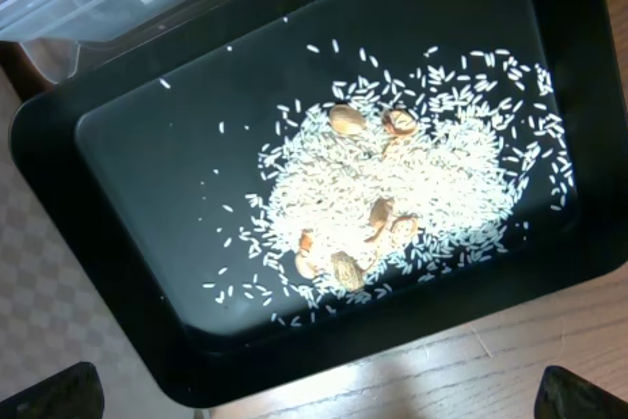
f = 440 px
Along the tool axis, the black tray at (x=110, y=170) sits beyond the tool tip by 17 centimeters.
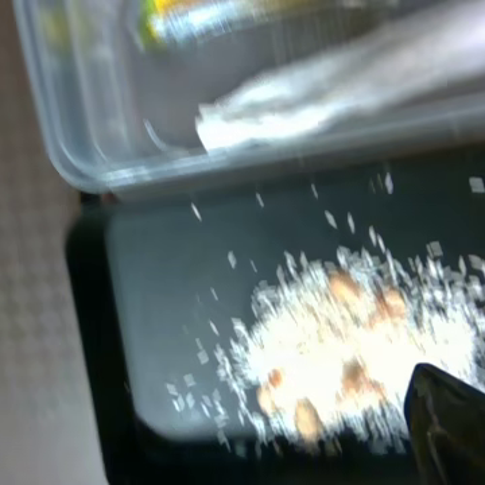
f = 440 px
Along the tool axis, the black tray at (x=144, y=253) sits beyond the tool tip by 18 centimeters.
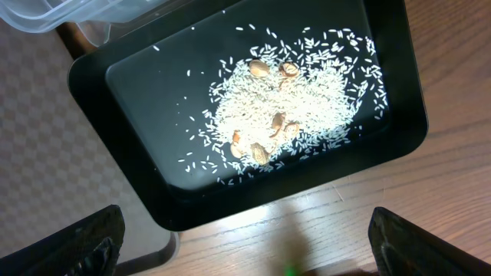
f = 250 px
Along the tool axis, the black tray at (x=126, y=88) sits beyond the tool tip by 17 centimeters.
